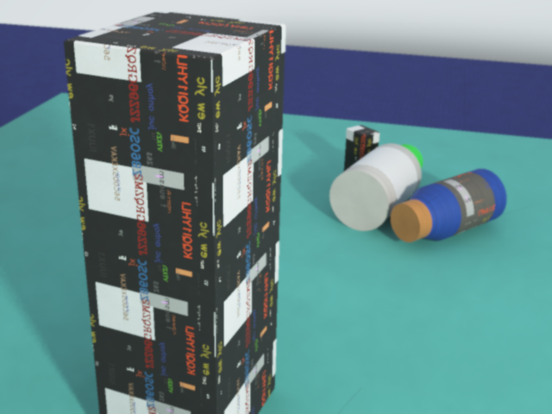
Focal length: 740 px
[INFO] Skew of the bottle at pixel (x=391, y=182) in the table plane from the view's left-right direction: 60°
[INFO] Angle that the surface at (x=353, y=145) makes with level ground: 90°
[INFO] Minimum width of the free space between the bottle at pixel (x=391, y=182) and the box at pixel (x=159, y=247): 20.5 centimetres
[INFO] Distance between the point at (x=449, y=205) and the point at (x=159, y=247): 30.2 centimetres
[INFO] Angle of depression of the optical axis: 25°
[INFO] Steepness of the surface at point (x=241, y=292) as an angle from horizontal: 90°
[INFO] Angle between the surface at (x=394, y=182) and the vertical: 33°
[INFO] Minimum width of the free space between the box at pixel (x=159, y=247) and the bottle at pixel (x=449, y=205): 18.8 centimetres
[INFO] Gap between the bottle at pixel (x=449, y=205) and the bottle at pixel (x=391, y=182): 0.5 centimetres
